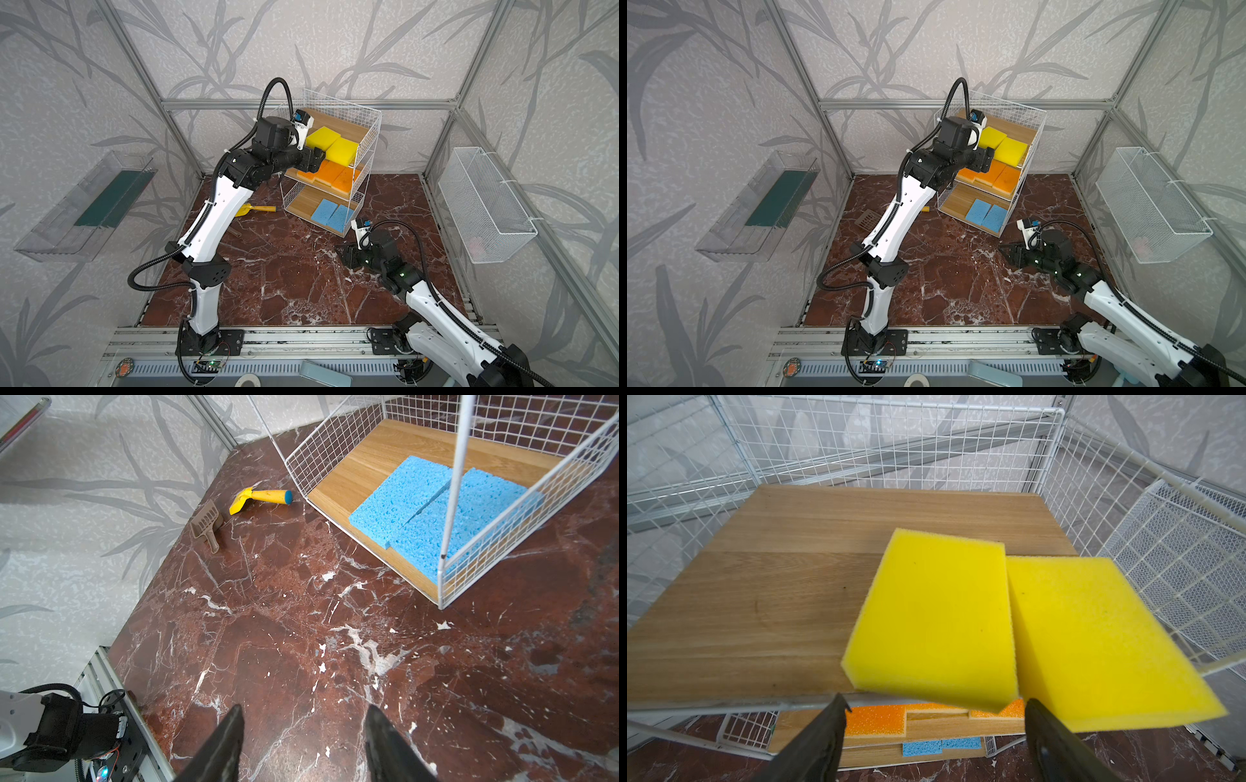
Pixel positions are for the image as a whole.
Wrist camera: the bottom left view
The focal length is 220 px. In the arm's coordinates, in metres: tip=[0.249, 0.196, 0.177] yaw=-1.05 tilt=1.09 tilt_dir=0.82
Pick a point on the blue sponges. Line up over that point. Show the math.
Blue sponges: at (401, 502)
Going straight down, the gripper lands at: (382, 723)
Error right in the picture ≈ 0.078 m
Error up in the picture ≈ 0.233 m
Picture right, in the arm's axes = (cos(yaw), sin(yaw)) = (cos(-1.05), sin(-1.05)) = (0.498, -0.867)
Picture up, in the arm's axes = (-sin(yaw), cos(yaw)) = (0.867, 0.498)
Move = error right × picture right + error up × picture up = 0.078 × (0.498, -0.867) + 0.233 × (0.867, 0.498) = (0.241, 0.048) m
Goal = tip + move = (0.249, 0.196) + (0.241, 0.048) = (0.490, 0.244) m
Length of the move = √(0.241² + 0.048²) = 0.246 m
Lined up before the move (within 0.02 m)? 0.246 ≥ 0.02, so no
